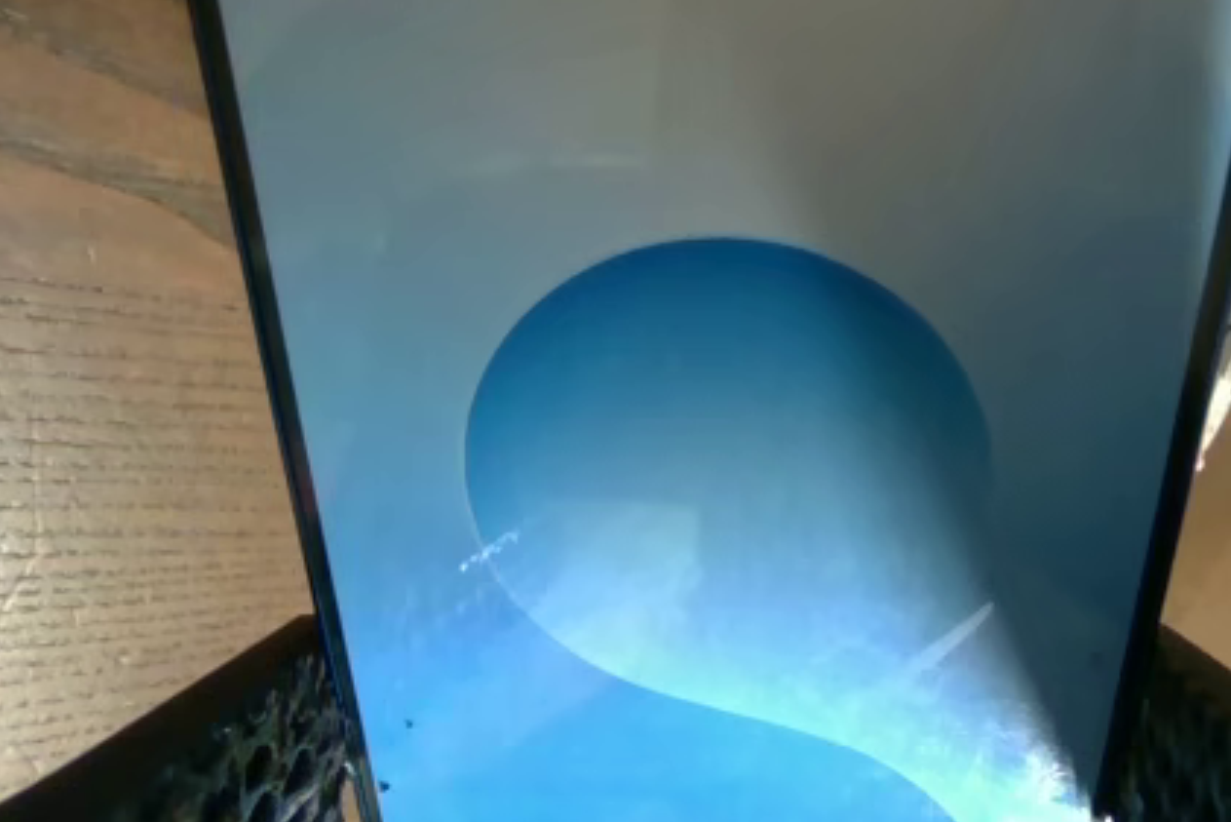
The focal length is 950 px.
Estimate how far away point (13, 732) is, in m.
0.16
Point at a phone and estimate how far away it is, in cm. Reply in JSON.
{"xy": [744, 118], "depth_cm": 6.6}
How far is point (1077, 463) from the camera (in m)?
0.07
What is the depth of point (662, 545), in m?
0.08
